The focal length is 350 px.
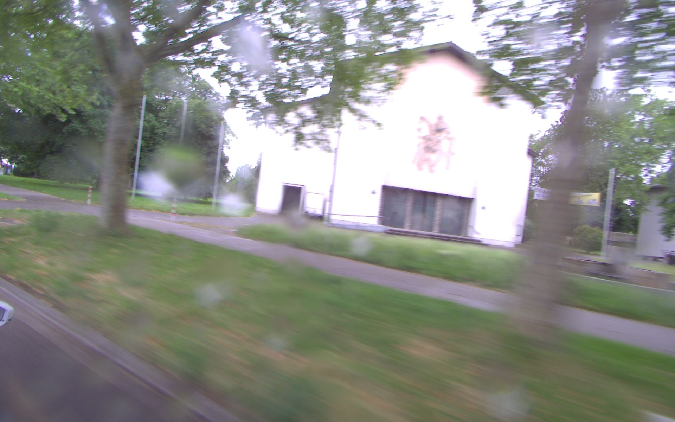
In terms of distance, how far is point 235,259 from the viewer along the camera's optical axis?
7.72m

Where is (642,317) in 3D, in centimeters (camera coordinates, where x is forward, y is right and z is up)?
(687, 601, -184)

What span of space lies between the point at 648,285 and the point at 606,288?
2.68 meters

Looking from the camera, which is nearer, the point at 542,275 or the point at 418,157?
the point at 542,275

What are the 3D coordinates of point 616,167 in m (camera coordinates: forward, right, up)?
(37.74, 30.13, 5.59)

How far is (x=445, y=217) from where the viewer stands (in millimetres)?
28892

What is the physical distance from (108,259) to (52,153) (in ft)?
106

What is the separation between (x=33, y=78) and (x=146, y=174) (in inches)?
512

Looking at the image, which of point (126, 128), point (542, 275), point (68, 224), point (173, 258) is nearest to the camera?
point (542, 275)

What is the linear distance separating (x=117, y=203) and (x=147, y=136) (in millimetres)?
29365

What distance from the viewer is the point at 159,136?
34114 mm

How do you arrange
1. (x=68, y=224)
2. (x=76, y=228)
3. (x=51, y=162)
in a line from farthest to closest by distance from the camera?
(x=51, y=162), (x=68, y=224), (x=76, y=228)

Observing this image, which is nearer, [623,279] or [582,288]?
[582,288]

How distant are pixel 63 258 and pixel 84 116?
28.9 m

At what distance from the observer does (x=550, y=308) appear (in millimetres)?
3483

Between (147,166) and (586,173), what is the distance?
3675 cm

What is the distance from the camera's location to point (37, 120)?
1142 inches

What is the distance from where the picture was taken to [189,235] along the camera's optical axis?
445 inches

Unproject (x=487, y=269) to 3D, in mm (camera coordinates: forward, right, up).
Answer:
(9278, 3963, -1272)

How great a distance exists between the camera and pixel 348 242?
11.8 m

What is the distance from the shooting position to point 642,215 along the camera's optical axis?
4150 cm

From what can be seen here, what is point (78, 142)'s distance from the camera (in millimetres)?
28701

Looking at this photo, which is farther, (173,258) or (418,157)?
(418,157)
